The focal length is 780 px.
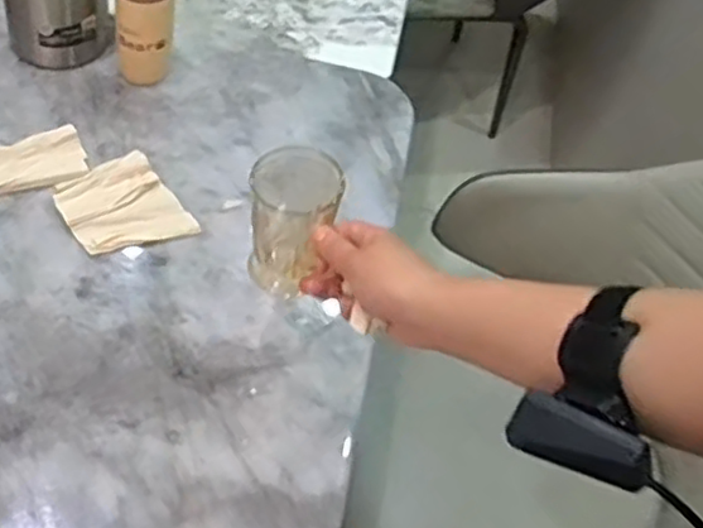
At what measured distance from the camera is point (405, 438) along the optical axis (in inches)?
46.41

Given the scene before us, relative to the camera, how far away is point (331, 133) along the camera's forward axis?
3.485 ft

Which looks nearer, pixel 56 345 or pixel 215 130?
pixel 56 345

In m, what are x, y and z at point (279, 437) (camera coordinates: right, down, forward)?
(-0.073, 0.172, 0.773)

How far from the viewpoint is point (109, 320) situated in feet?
2.62

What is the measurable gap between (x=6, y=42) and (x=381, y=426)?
77.3 cm

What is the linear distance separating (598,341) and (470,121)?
2.05 meters

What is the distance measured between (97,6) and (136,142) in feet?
0.67

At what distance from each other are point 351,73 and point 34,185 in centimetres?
47.6

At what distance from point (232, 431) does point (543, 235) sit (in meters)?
0.66

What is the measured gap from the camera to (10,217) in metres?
0.84

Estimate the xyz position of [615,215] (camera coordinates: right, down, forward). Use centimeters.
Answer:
(34.8, -6.6, 122.2)

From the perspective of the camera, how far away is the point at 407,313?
57.1cm

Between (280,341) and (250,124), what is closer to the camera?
(280,341)

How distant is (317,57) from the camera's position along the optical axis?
1.15 meters

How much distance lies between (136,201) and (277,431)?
1.058ft

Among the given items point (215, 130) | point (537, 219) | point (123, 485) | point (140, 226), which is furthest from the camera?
point (537, 219)

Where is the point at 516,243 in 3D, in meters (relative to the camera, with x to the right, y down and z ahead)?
(0.232, -0.030, 1.278)

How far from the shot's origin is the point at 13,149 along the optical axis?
0.90 meters

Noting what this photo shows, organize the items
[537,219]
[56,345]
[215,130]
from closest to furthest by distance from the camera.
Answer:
[56,345]
[215,130]
[537,219]

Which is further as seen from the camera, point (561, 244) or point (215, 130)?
point (561, 244)

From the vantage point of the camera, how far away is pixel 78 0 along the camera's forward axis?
98.2 cm

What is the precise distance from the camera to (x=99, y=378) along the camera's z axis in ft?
2.49
